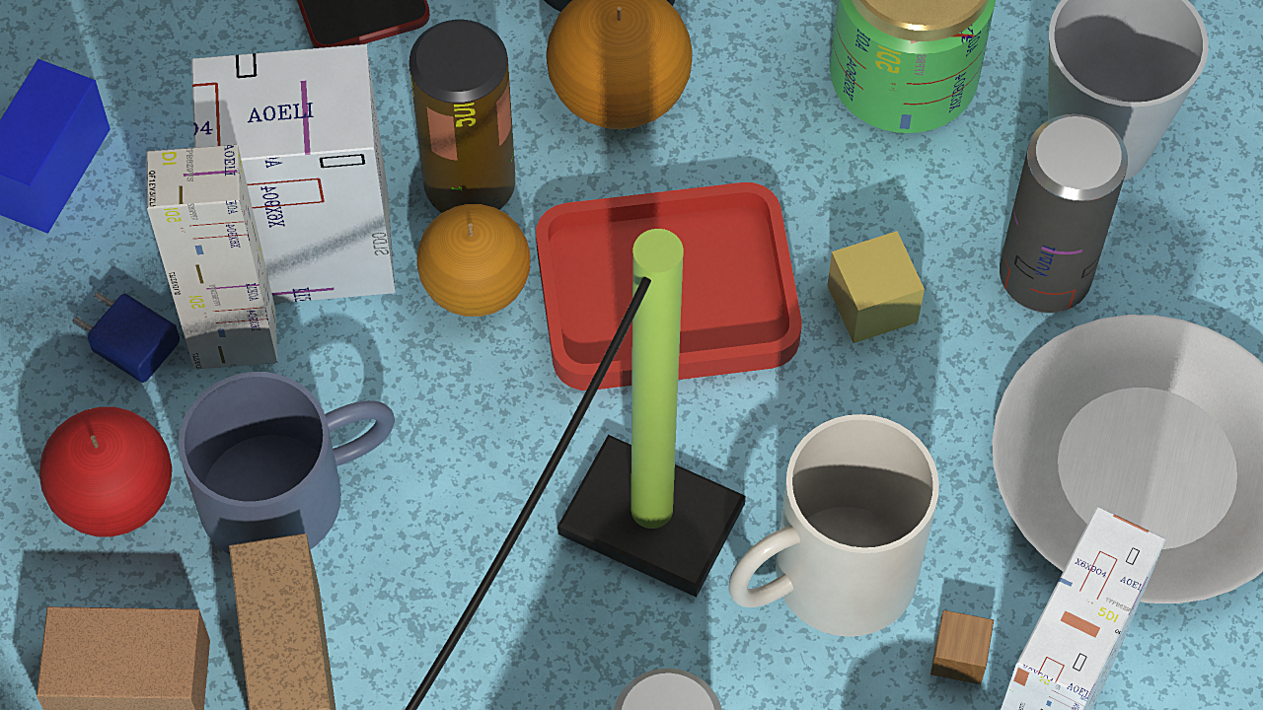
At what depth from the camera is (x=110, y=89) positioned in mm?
1675

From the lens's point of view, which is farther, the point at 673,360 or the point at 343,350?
the point at 343,350

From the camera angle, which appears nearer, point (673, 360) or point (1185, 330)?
point (673, 360)

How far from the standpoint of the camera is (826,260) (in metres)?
1.624

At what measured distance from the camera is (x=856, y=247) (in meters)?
1.583

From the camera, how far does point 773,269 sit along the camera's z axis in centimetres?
161.7

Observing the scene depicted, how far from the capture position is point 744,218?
5.357 ft

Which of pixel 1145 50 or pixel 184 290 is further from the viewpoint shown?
pixel 1145 50

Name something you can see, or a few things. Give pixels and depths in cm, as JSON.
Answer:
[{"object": "block", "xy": [962, 647], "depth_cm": 148.8}, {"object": "box", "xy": [212, 254], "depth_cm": 147.8}]

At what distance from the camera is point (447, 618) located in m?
1.523

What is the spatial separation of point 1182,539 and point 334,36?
0.571 meters

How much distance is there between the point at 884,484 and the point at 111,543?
1.371 ft

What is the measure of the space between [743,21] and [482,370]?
0.277m

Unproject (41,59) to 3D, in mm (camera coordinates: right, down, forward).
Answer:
(-348, -174, 1684)

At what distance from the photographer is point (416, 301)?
5.285 feet

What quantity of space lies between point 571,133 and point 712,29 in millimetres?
111

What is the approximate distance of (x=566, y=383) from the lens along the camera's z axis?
5.200 feet

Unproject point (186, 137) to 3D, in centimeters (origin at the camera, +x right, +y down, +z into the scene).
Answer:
(-25.9, -12.7, 166.0)
